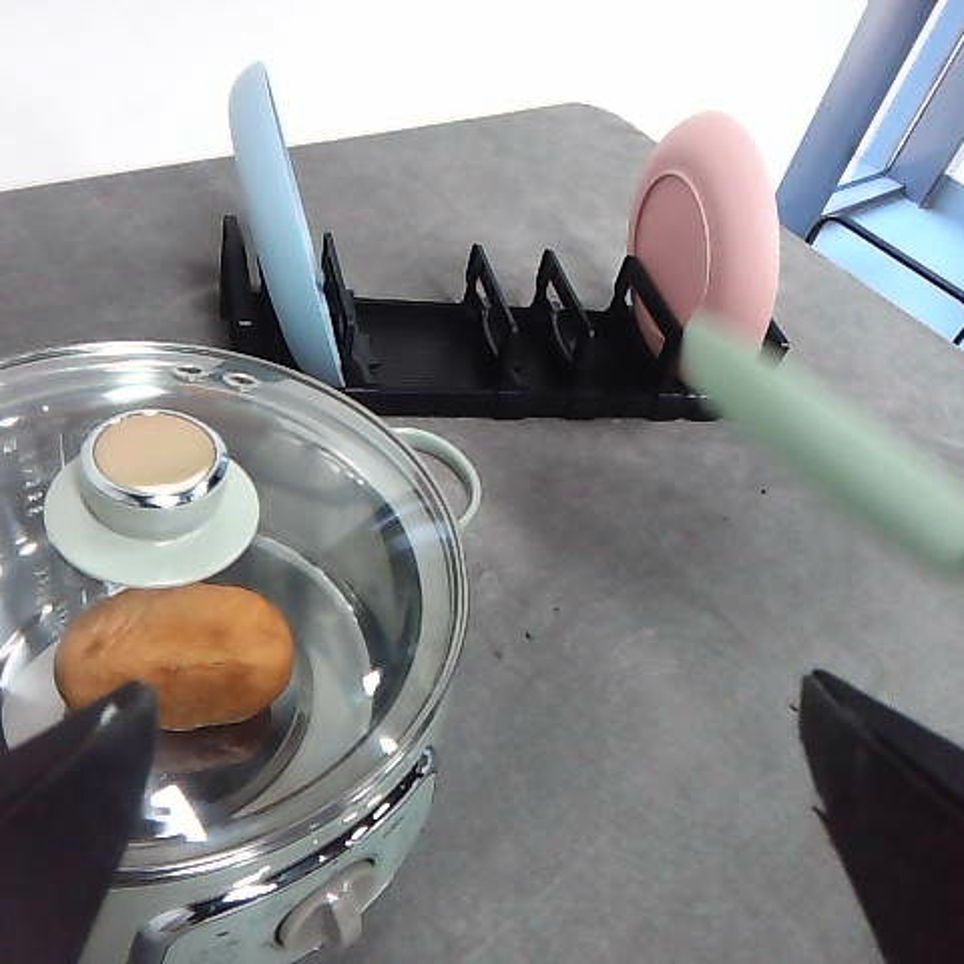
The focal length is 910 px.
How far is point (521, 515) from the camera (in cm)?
60.8
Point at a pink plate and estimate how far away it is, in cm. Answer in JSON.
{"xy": [703, 219], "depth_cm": 62.3}
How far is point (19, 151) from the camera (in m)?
0.718
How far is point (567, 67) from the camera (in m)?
1.104
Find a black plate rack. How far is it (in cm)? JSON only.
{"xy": [476, 356], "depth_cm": 71.1}
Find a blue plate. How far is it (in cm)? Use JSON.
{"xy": [276, 225], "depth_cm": 51.1}
